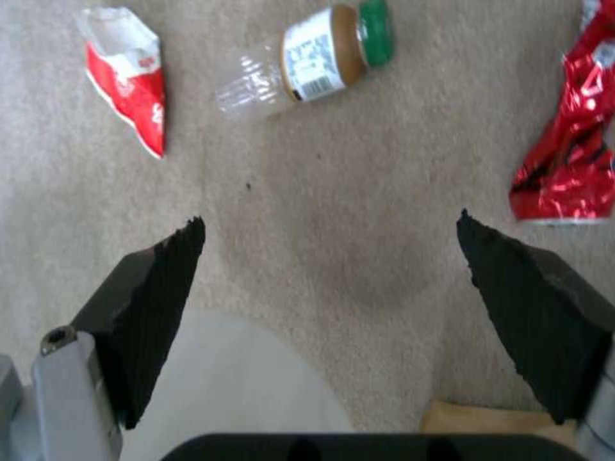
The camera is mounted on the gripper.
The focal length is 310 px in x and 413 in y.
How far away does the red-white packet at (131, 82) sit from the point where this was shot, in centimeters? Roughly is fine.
Maybe 38 centimeters.

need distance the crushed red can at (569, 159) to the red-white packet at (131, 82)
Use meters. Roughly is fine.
Straight line: 0.43 meters.

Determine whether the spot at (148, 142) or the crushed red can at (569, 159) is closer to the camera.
The crushed red can at (569, 159), by the look of it.

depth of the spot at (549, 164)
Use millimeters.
I'd estimate 217 millimeters.

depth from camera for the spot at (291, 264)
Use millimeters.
About 354 millimeters from the camera.

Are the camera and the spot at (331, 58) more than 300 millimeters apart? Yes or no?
No

